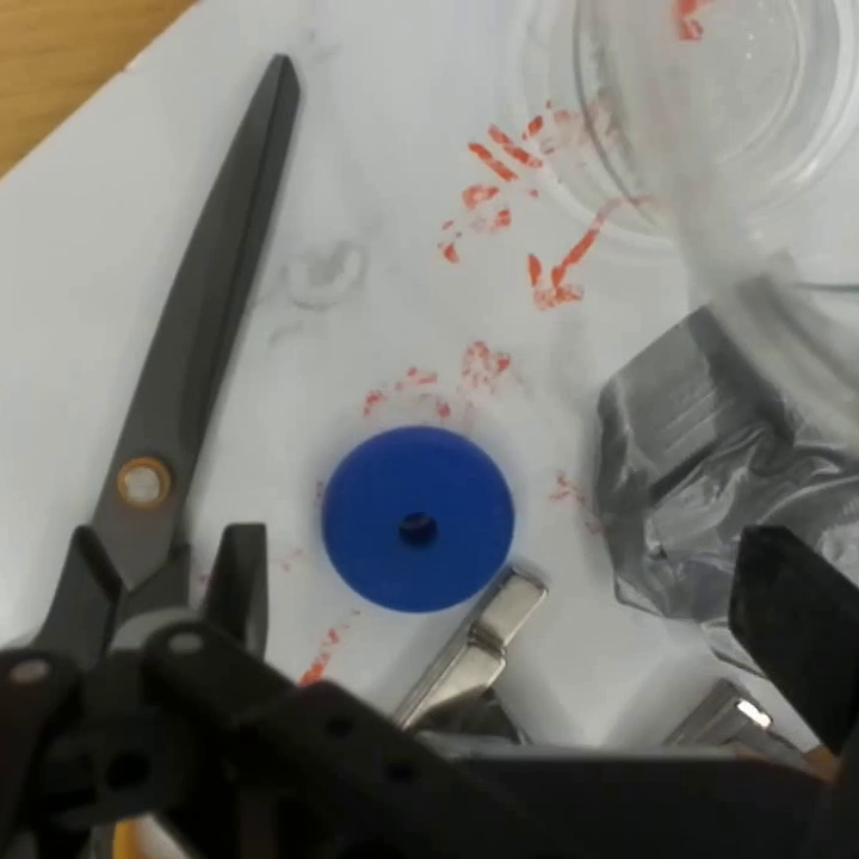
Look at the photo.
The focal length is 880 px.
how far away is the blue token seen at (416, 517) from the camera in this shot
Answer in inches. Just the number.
6.8
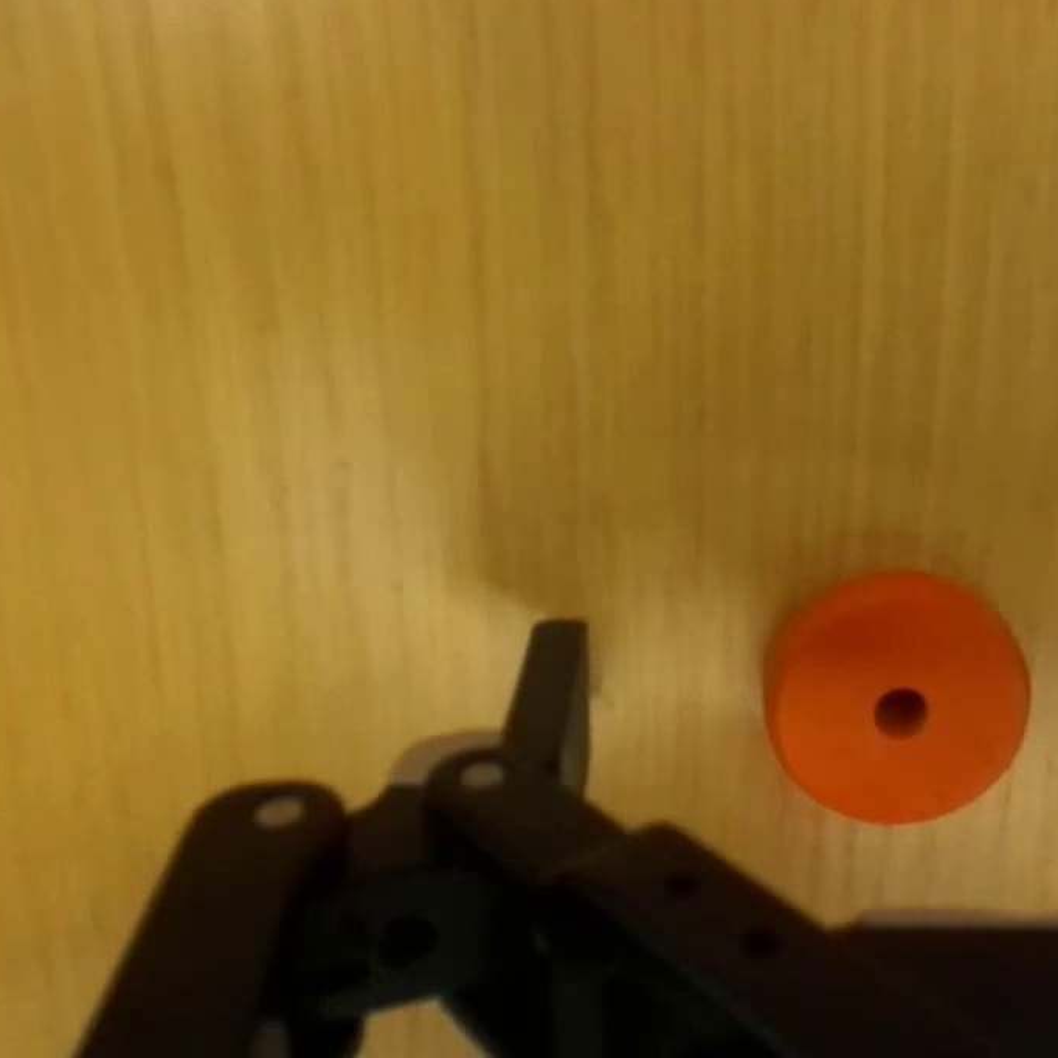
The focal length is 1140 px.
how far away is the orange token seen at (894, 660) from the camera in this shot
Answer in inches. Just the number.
6.1
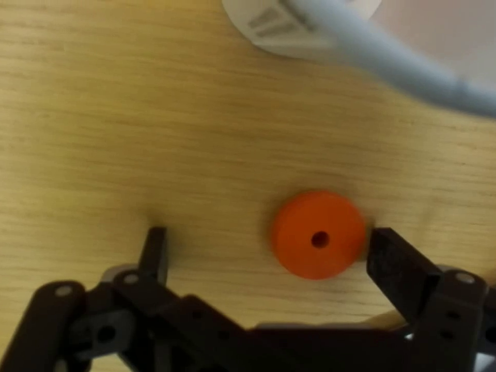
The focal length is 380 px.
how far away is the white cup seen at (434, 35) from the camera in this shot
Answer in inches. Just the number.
5.4
